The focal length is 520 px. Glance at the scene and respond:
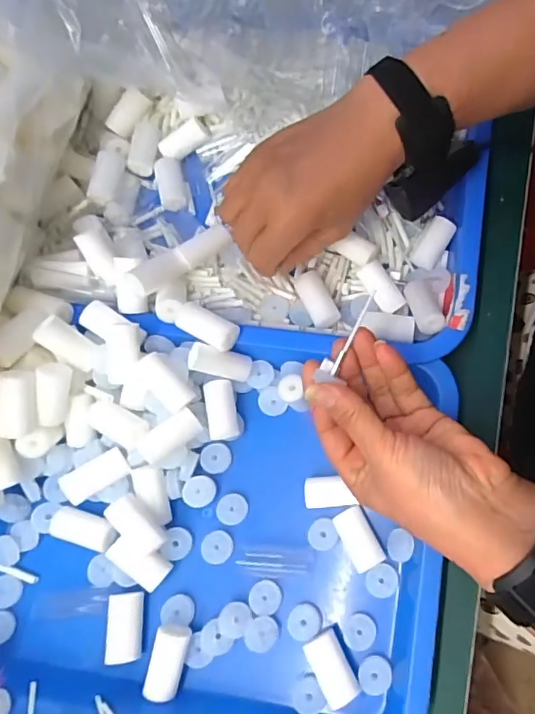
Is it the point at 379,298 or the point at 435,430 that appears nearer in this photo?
the point at 435,430

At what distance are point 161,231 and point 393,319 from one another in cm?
21.0

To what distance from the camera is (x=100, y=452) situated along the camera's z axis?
408 mm

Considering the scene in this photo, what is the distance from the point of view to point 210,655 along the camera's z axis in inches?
13.87

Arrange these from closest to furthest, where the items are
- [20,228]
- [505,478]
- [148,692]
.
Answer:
[505,478] < [148,692] < [20,228]

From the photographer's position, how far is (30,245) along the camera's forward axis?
0.447m

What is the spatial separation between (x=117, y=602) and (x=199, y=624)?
5.5cm

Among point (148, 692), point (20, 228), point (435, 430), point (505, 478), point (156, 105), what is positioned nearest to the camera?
point (505, 478)

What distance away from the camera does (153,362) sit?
1.218 ft

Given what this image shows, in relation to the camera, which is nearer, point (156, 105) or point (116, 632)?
point (116, 632)

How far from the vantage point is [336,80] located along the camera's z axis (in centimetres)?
43.8

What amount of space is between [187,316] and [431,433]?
189 millimetres

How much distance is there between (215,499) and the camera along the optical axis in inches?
15.25

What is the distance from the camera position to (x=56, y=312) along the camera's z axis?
417mm

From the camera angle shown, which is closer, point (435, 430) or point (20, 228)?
point (435, 430)

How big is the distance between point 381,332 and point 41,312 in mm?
241

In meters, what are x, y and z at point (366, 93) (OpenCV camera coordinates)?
(0.067, -0.167, 0.323)

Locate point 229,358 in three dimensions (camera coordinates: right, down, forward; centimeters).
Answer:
(-2.0, 0.1, 38.2)

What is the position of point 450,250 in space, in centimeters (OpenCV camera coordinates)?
(14.6, -8.3, 38.3)

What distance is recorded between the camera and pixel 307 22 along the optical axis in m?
0.419

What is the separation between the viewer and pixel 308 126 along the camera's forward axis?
1.116 feet

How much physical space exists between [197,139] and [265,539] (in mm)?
323

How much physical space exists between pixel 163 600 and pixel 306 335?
20.3 cm
